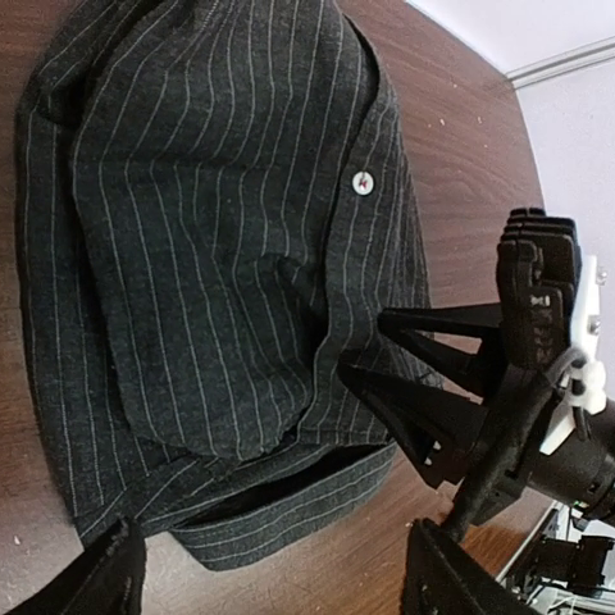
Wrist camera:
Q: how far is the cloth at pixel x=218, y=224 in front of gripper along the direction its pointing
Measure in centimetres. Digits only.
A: 13.2
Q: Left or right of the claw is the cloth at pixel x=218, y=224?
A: left
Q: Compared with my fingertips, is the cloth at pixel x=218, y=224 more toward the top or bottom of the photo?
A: top
